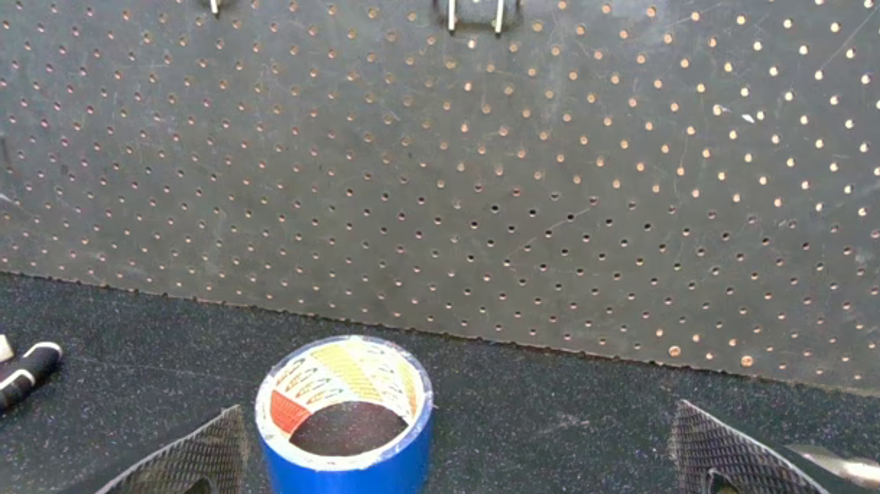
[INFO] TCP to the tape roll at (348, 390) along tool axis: 15.4 cm
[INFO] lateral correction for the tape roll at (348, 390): left
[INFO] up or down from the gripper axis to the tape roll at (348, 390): down
